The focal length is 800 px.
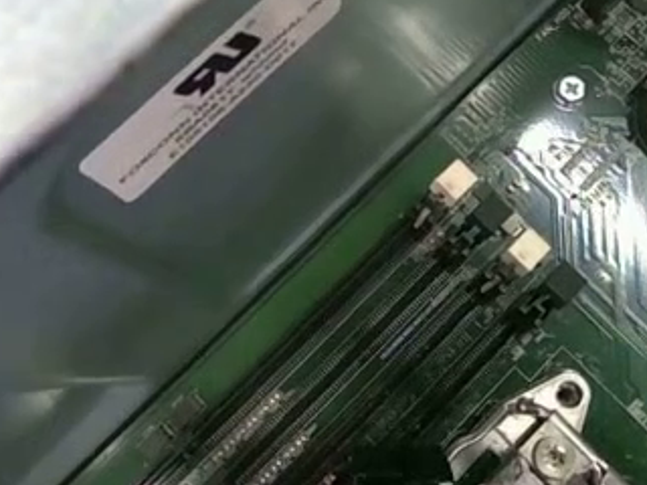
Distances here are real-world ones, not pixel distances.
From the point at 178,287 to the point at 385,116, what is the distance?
0.164ft

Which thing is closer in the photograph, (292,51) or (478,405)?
(292,51)

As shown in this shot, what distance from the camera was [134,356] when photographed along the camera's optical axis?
0.481ft

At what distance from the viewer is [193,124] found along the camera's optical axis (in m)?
0.080

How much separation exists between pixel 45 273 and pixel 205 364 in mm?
103

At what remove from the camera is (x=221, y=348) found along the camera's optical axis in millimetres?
183

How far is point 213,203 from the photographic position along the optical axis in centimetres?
10.7

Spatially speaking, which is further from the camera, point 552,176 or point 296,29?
point 552,176

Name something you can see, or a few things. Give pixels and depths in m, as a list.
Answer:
- case wall [112,184]: 0.076 m

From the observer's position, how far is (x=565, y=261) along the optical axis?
166mm

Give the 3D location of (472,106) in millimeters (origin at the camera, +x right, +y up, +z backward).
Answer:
(36, 33, -189)

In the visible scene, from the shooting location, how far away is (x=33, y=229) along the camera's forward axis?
0.071 metres

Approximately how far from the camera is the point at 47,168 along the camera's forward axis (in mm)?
64

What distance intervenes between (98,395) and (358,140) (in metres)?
0.070

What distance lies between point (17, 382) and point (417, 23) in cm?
7.4

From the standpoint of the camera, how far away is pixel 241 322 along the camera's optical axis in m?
0.183

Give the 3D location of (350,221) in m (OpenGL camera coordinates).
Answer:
(0.006, 0.005, -0.185)

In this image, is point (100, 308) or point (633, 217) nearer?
point (100, 308)
